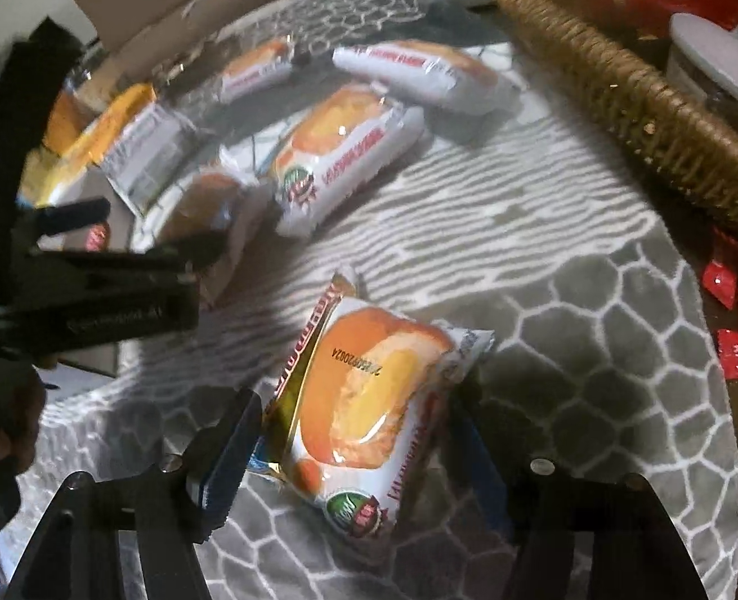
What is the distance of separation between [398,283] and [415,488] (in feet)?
0.29

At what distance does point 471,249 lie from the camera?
0.15m

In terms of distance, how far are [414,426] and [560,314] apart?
78 mm

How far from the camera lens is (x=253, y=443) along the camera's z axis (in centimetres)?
9.7

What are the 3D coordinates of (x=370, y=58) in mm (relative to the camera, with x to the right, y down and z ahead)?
(2, -131, 155)

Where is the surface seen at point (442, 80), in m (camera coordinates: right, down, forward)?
(0.034, -0.100, 0.132)

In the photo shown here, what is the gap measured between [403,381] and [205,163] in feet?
0.80

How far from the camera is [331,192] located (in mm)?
159

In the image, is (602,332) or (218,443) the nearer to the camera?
(218,443)

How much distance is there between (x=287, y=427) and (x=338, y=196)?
0.11 metres

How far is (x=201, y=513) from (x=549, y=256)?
15.6 cm

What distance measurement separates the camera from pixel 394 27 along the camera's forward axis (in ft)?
0.81

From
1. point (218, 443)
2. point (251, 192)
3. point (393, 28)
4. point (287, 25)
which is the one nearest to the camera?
point (218, 443)

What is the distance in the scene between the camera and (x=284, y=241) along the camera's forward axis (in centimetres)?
18.6

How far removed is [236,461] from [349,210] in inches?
5.35

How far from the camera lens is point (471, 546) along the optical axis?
106 mm

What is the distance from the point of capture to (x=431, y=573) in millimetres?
105

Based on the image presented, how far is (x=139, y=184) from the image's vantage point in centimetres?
22.9

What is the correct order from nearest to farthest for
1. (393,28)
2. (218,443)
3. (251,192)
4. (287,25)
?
(218,443) < (251,192) < (393,28) < (287,25)

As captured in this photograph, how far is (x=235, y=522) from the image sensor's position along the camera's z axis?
13.6 cm

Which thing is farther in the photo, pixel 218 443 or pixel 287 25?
pixel 287 25

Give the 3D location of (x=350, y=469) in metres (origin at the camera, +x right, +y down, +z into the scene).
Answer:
(-0.005, 0.053, 0.099)

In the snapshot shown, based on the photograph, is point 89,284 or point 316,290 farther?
point 316,290
